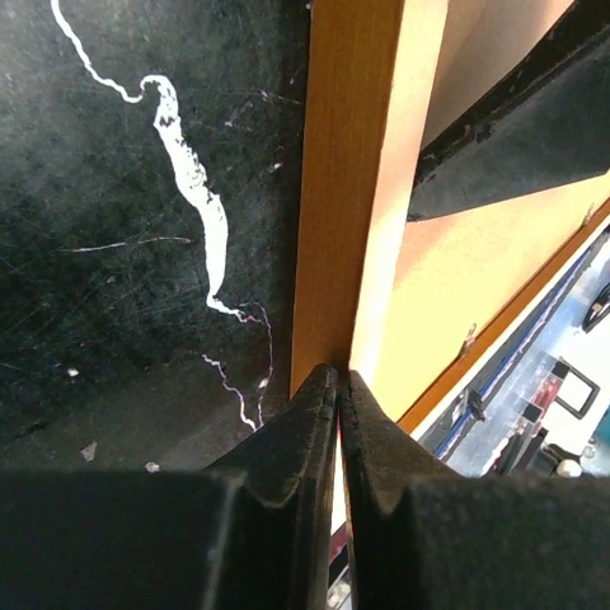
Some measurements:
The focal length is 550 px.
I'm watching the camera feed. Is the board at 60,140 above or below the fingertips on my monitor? above
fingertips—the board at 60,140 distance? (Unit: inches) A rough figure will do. approximately 4 inches
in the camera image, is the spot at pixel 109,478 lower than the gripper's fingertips yes
